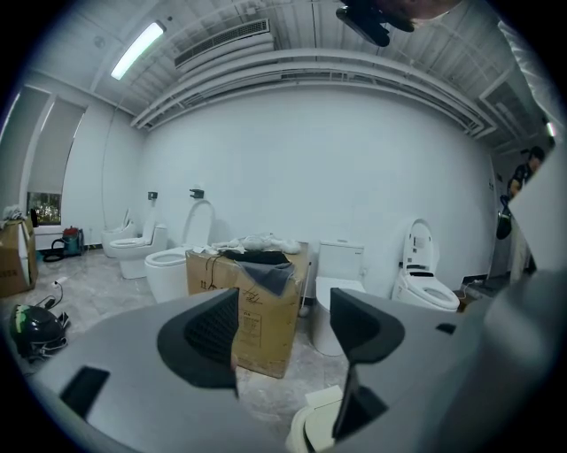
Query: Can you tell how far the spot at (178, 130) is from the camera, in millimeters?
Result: Approximately 1547 mm.
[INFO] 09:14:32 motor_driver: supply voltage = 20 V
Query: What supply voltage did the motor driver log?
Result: 20 V
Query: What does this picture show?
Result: It shows a gripper's view of a white room with several toilets, cardboard boxes and exposed ceiling pipes.
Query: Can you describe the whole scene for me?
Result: A wide, fisheye view shows a white-walled room with several white toilets set out along the walls and a cardboard box standing among them. Pipes and a long light are visible on the ceiling, and a black helmet sits on the floor to the left. A person is partly visible at the right edge, and the dark jaws of a gripper fill the foreground.
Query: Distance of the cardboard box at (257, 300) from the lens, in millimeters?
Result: Approximately 460 mm.
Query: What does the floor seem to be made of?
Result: It looks like grey stone or stone-look tile.
